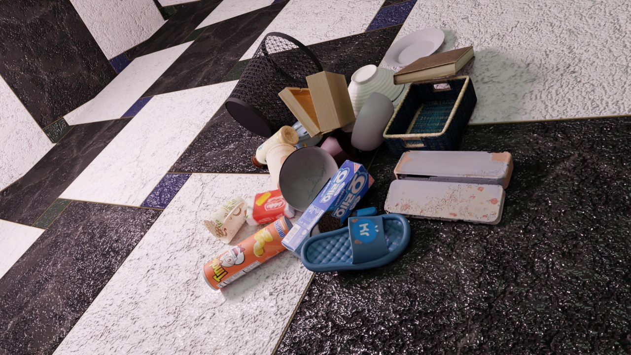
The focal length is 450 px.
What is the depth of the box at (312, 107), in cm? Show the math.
Edges: (281, 99), (344, 76)
Physical size ≈ 16.0 cm
Size in the image = √((344 − 281)² + (99 − 76)²) = 67 px
Distance = focal length × physical size ÷ size in the image = 450 × 16.0 ÷ 67 = 107.5 cm
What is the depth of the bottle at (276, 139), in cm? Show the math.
Edges: (254, 165), (295, 130)
Physical size ≈ 14.4 cm
Size in the image = √((295 − 254)² + (165 − 130)²) = 54 px
Distance = focal length × physical size ÷ size in the image = 450 × 14.4 ÷ 54 = 120.0 cm
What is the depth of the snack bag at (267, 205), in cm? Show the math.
Edges: (246, 219), (294, 210)
Physical size ≈ 11.7 cm
Size in the image = √((294 − 246)² + (219 − 210)²) = 49 px
Distance = focal length × physical size ÷ size in the image = 450 × 11.7 ÷ 49 = 107.4 cm
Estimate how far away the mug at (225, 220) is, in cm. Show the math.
Edges: (246, 202), (212, 235)
Physical size ≈ 11.1 cm
Size in the image = √((246 − 212)² + (235 − 202)²) = 47 px
Distance = focal length × physical size ÷ size in the image = 450 × 11.1 ÷ 47 = 106.3 cm
